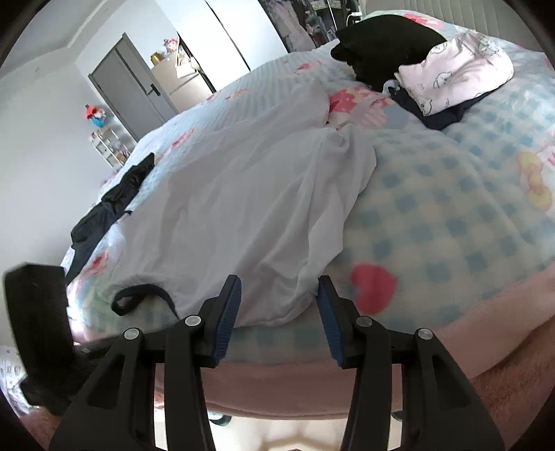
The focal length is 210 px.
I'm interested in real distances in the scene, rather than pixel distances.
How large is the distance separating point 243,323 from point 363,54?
18.23 inches

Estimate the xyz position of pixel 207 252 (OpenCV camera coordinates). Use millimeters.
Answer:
(-65, 26, 196)

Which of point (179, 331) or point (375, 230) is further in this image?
point (375, 230)

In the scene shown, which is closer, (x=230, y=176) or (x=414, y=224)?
(x=414, y=224)

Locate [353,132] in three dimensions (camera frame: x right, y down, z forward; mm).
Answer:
(71, -84, 172)

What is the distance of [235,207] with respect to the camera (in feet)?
0.675

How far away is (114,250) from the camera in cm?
31.2

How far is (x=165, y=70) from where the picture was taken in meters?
1.609

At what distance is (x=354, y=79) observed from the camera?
1.304ft

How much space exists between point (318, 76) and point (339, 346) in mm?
669

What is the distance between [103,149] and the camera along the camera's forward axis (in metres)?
2.031

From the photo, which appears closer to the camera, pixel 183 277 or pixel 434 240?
pixel 434 240

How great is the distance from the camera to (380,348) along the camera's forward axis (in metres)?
0.060

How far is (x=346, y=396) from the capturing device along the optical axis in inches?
3.63

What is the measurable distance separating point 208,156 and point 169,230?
14.6 cm

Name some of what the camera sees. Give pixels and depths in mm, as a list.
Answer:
- bed (451, 215): 107 mm

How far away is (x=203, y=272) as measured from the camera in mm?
183

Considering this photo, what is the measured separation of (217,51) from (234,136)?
6.046 feet
